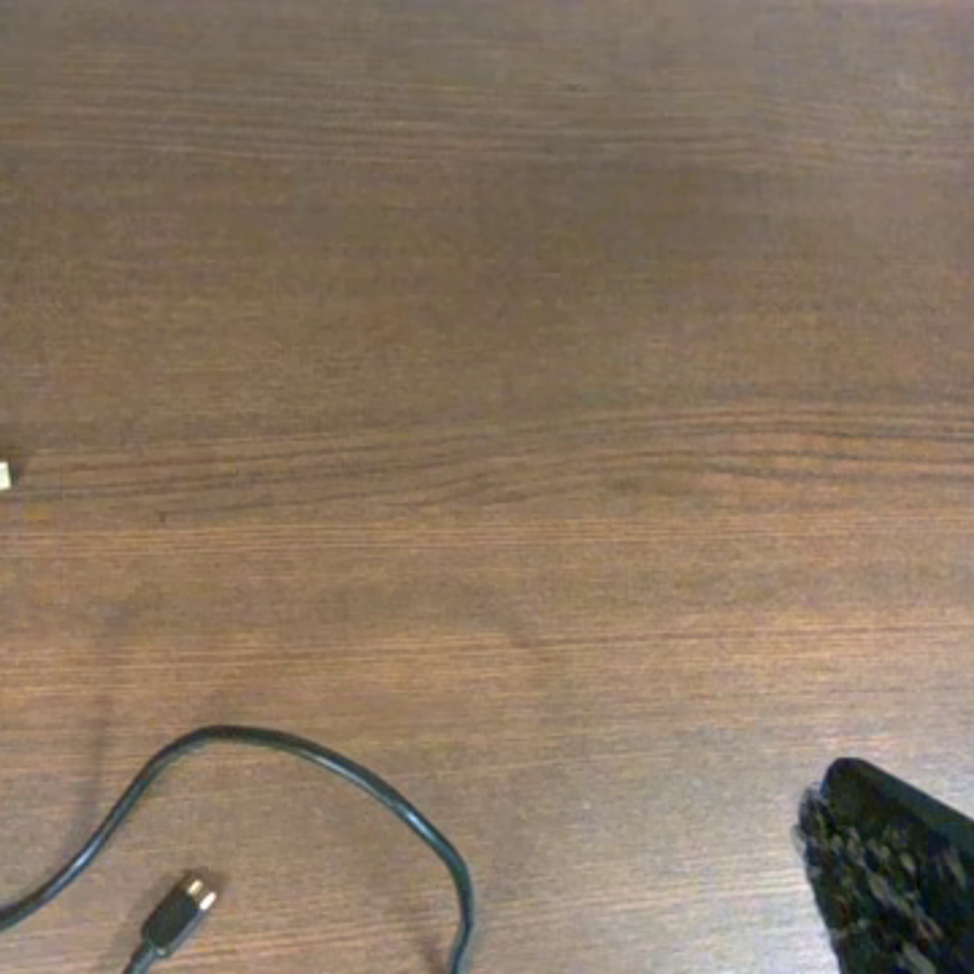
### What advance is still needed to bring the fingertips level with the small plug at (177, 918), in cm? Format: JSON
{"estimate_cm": 14.9}

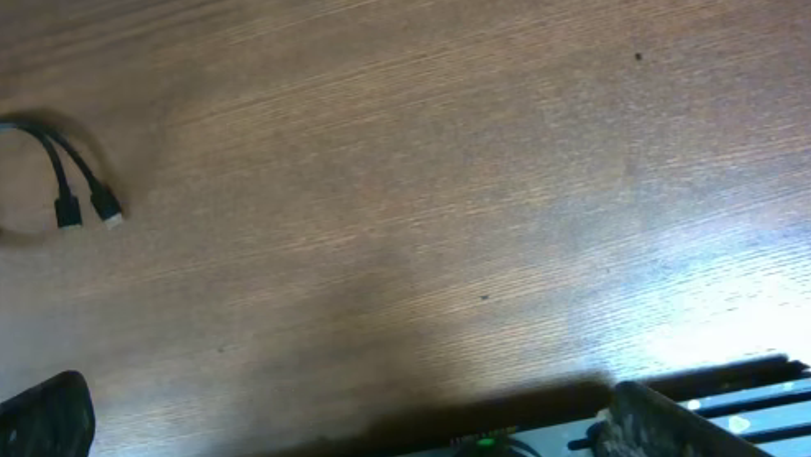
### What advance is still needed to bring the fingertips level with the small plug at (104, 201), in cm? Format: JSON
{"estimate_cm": 28.8}

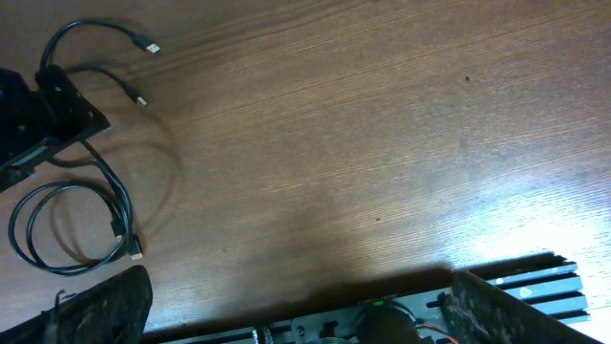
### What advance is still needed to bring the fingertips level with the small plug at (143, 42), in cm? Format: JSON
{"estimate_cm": 34.8}

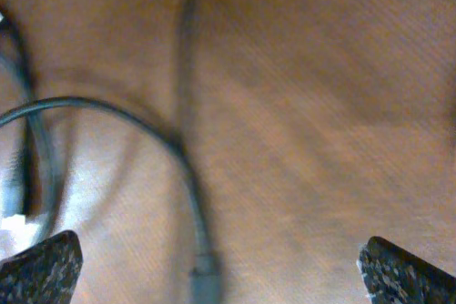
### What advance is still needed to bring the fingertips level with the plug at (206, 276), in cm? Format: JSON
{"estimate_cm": 4.2}

